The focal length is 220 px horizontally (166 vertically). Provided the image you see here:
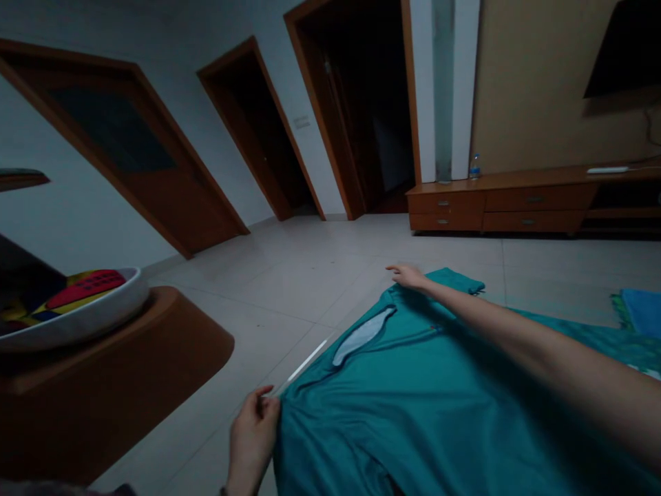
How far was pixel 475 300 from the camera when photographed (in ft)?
0.98

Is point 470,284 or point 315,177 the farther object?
point 315,177

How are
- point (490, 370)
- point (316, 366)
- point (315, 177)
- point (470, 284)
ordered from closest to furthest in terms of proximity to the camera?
point (490, 370) → point (316, 366) → point (470, 284) → point (315, 177)

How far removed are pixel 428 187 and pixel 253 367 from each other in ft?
6.61

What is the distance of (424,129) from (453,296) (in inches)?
70.87

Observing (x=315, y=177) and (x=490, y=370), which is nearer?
(x=490, y=370)

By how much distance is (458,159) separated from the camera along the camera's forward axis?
5.057 feet

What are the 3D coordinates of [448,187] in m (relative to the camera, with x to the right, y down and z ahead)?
(0.936, -0.631, 1.621)

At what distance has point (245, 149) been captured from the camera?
9.443 feet

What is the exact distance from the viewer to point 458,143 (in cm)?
148.3

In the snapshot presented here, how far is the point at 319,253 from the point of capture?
1.98 metres

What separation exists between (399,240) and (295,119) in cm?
181.9

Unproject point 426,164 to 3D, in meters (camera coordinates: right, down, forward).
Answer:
(0.785, -0.903, 1.698)

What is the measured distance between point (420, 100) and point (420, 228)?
44.71 inches

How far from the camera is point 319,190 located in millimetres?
2566

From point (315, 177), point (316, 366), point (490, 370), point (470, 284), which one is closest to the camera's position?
point (490, 370)

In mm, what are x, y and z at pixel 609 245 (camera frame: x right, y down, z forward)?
(1674, -25, 1078)

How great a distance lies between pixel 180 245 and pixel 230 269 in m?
0.83

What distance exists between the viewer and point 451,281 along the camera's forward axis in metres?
0.54

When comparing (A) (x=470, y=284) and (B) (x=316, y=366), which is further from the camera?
(A) (x=470, y=284)

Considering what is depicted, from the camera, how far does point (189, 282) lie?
2.05m

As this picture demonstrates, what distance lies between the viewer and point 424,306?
0.48 m

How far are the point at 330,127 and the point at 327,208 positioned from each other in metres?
1.04
